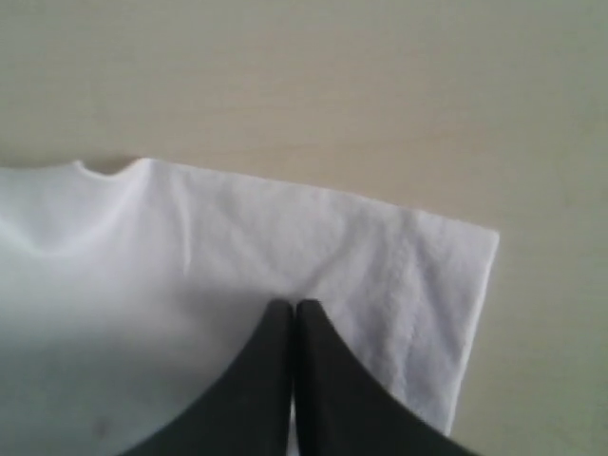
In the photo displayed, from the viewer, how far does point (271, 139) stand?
0.12 metres

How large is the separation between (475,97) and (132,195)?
0.09 m

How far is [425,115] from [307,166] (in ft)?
0.10

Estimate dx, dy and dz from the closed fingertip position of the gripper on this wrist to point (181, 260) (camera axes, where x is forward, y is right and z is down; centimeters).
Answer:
(0.0, -3.0, -1.9)

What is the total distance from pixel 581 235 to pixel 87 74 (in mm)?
130

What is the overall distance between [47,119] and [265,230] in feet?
0.23

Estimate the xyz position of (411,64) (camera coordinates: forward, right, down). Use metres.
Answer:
(0.113, 0.026, -0.035)

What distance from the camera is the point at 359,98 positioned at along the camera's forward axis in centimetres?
11.5

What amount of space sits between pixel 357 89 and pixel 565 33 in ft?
0.16

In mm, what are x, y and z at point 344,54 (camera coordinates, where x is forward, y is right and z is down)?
(116, 10, -38)

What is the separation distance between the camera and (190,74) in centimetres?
12.2

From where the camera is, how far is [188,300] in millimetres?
120

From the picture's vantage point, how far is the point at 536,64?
10.9 cm

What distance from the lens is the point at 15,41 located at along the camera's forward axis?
130 mm

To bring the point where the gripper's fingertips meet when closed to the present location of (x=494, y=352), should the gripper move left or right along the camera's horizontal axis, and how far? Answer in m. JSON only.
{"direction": "right", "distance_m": 0.046}

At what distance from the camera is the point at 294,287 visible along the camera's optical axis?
0.383 feet

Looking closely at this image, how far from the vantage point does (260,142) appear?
0.392ft

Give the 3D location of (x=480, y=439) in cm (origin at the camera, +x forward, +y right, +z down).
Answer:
(11.4, 4.3, 5.5)

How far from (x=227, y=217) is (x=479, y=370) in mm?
72

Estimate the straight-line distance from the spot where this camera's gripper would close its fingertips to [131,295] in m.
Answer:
0.04

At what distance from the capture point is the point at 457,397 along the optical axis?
4.47 inches
